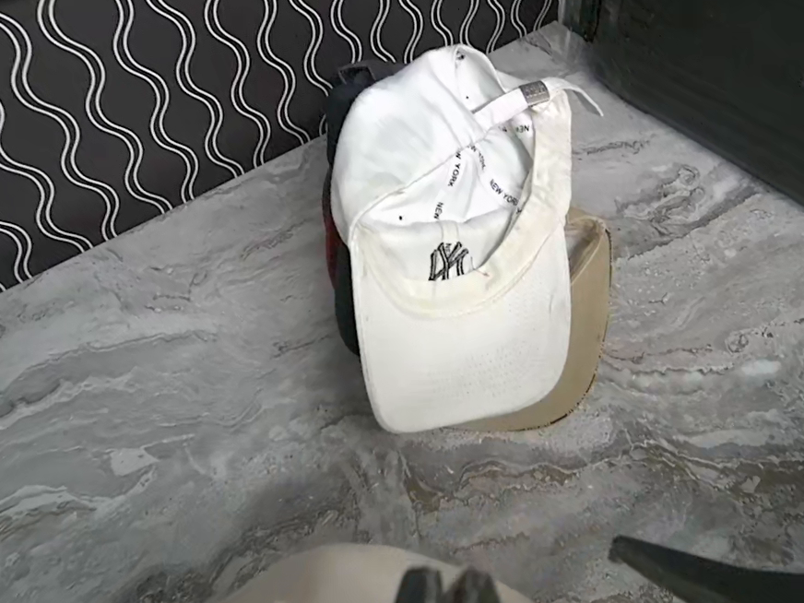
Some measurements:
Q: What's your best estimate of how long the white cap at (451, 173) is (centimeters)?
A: 25.5
